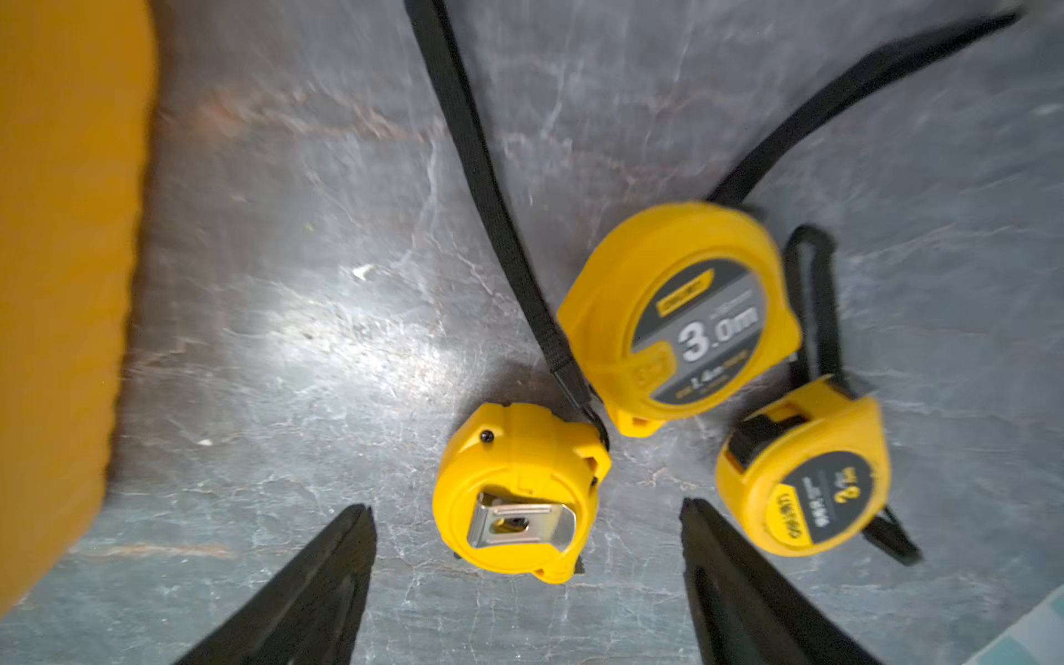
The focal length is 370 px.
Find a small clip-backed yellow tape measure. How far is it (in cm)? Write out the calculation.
Position in the image: (518, 495)
Edges: (494, 571), (542, 407)
Apparent size = √((542 - 494)² + (571 - 407)²) = 171 px
True size ≈ 5.8 cm
Distance = focal length · true size / apparent size = 370 · 5.8 / 171 = 12.5 cm
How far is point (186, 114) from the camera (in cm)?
10.6
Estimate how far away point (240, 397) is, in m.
0.139
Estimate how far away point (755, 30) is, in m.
0.105
